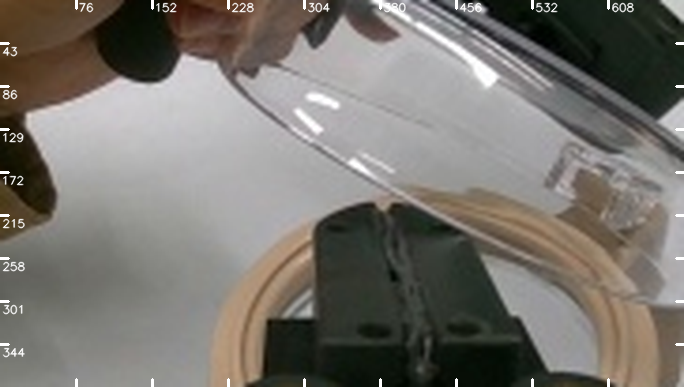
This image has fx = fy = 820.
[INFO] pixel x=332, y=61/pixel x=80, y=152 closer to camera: pixel x=332, y=61
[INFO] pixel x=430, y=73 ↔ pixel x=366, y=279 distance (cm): 4.6
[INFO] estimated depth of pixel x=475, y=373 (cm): 7.6
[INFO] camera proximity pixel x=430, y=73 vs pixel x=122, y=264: pixel x=430, y=73
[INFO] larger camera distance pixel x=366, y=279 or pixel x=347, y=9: pixel x=347, y=9
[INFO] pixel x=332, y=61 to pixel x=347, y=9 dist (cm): 0.8
